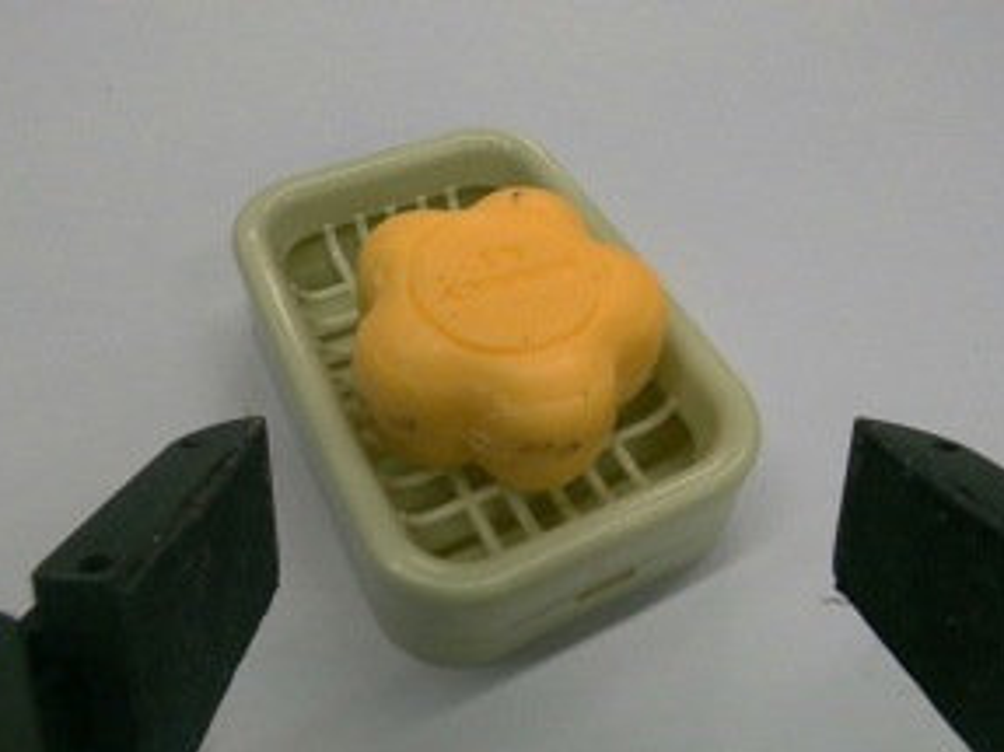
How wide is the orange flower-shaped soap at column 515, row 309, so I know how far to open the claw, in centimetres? That'd be about 5.9cm.
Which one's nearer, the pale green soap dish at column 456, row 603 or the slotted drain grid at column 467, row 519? The pale green soap dish is closer.
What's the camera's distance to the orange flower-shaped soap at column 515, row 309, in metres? About 0.142m.
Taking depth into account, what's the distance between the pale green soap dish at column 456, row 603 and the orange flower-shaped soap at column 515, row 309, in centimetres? Best guess: 5.5cm.
